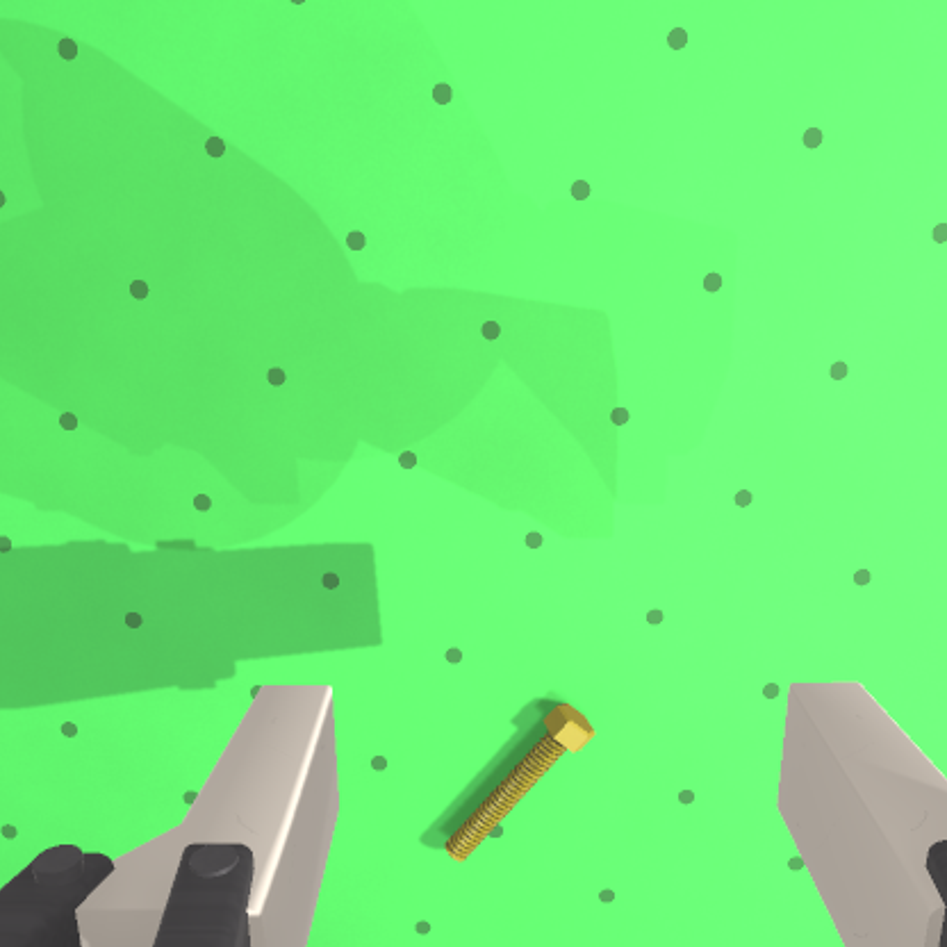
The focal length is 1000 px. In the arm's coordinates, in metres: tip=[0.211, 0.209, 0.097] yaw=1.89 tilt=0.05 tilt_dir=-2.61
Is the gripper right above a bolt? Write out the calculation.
Bolt: at (522, 777)
Where the gripper would land: (537, 582)
Gap right in the image ≈ -0.003 m
Gap up in the image ≈ -0.041 m
Image right, in the arm's axes = (cos(yaw), sin(yaw)) = (cos(1.89), sin(1.89)) = (-0.314, 0.949)
Image up, in the arm's axes = (-sin(yaw), cos(yaw)) = (-0.949, -0.314)
Move = gap right × image right + gap up × image up = -0.003 × (-0.314, 0.949) + (-0.041) × (-0.949, -0.314) = (0.040, 0.010) m
Goal = tip + move = (0.211, 0.209) + (0.040, 0.010) = (0.251, 0.219) m
Distance to move = √(0.040² + 0.010²) = 0.041 m
Lined up (within 0.02 m)? 0.041 ≥ 0.02, so no
